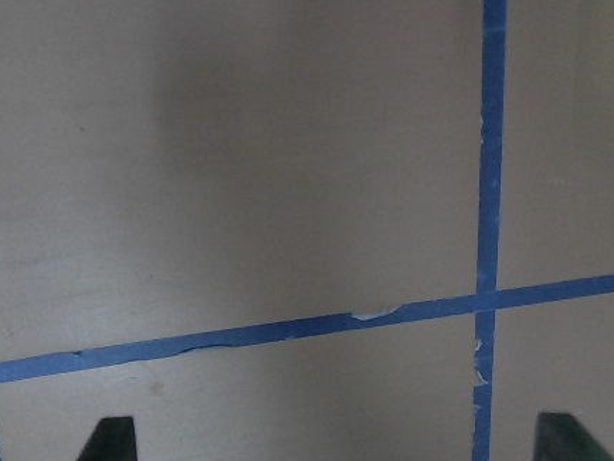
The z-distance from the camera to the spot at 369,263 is 296 mm.
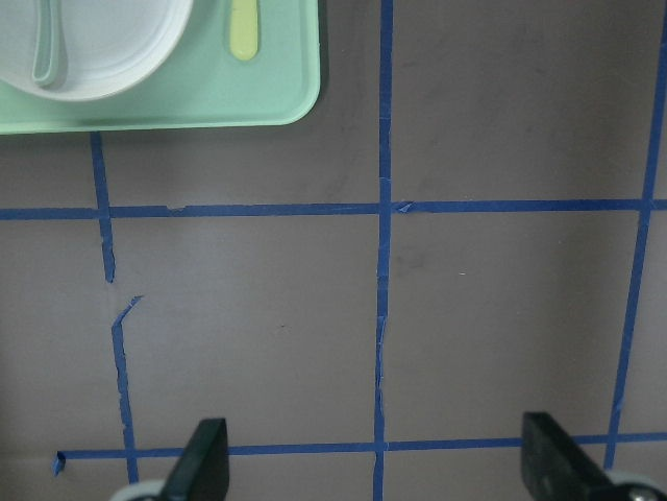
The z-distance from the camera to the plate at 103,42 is 378 mm.
